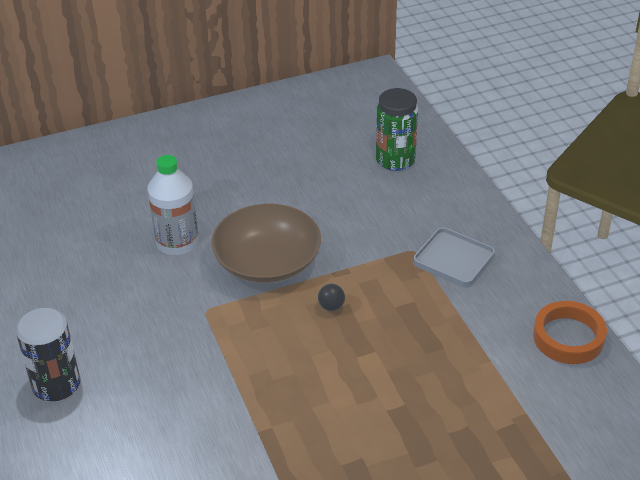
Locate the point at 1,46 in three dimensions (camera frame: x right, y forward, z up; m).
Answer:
(-0.514, 1.844, 0.312)

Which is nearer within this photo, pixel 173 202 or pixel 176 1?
pixel 173 202

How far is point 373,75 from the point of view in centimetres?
210.3

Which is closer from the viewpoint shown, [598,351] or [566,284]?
[598,351]

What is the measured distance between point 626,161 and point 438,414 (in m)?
1.221

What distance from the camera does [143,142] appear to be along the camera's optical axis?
1964 mm

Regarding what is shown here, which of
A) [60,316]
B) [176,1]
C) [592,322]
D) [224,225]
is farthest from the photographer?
[176,1]

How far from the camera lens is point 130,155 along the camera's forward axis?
193.8cm

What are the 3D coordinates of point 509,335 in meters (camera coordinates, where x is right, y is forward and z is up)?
(0.269, 1.619, -0.135)

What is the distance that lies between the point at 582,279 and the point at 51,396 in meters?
1.736

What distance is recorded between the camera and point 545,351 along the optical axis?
62.43 inches

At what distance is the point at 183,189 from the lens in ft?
5.531

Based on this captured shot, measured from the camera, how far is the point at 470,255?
1737 mm

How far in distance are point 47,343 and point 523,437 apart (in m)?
0.627

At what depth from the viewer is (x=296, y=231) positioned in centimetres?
176.4

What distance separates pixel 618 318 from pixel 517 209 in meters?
0.458

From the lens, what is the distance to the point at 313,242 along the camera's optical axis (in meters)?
1.733
